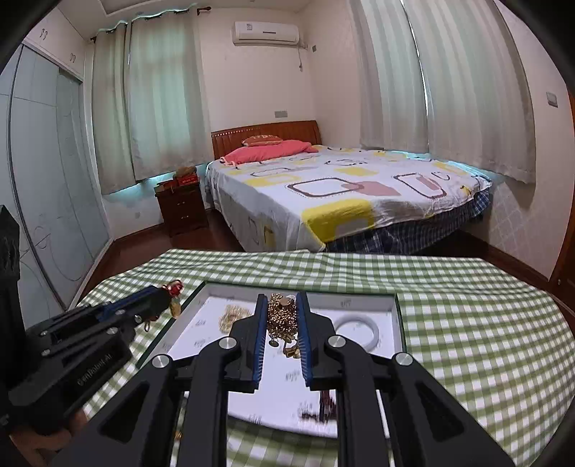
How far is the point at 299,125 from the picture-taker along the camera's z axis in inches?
96.86

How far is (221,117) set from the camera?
2.114 m

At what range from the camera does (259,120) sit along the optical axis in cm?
230.1

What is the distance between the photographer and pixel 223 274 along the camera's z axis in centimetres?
44.9

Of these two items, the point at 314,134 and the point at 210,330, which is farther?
the point at 314,134

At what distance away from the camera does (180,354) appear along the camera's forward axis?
0.904ft

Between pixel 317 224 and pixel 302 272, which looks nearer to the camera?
pixel 302 272

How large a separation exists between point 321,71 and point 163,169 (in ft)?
7.191

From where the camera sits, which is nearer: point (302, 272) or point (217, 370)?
point (217, 370)

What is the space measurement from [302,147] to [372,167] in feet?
3.929

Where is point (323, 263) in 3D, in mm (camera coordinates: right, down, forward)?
(93, 36, 462)

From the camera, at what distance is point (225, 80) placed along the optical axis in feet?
6.337

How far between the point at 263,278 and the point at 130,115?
235.2 centimetres

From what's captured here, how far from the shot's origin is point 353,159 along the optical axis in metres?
1.364

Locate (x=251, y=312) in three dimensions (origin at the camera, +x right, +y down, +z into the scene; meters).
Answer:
(-0.046, 0.106, 0.344)

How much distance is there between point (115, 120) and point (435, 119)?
288.8 centimetres

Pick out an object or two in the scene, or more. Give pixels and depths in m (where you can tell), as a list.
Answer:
- tray [394,323]: 0.268 m
- gold chain [282,316]

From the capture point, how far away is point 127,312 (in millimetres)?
113
